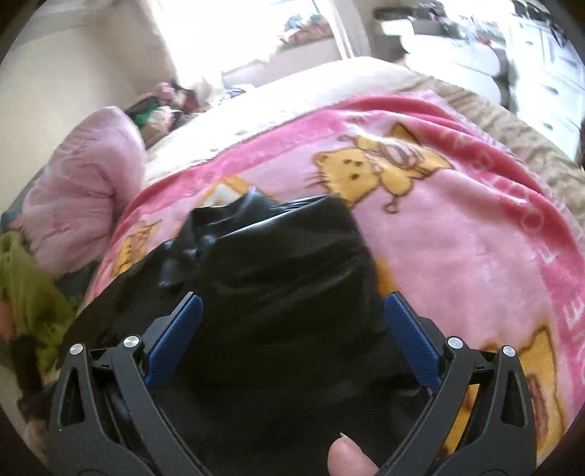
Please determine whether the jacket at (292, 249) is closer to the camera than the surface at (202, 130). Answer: yes
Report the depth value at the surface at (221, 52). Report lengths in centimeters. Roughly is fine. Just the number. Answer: 195
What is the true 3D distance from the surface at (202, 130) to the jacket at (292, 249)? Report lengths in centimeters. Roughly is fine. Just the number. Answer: 111
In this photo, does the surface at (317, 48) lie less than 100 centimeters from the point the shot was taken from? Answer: no
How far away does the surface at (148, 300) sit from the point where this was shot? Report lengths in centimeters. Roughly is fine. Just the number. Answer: 29
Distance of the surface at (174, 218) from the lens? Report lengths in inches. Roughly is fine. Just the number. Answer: 18
